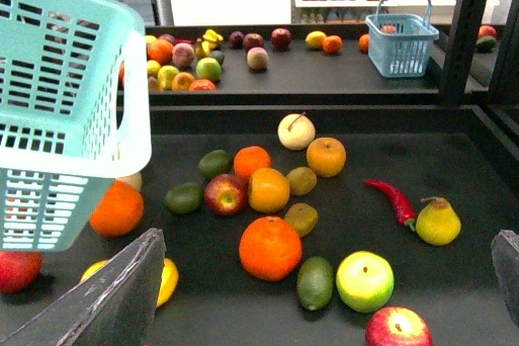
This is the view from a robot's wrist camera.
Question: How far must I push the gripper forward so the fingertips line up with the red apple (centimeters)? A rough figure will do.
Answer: 22cm.

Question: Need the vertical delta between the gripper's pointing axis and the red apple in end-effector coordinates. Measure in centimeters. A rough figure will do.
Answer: Down by 36cm.

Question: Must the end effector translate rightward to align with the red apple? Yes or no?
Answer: Yes.

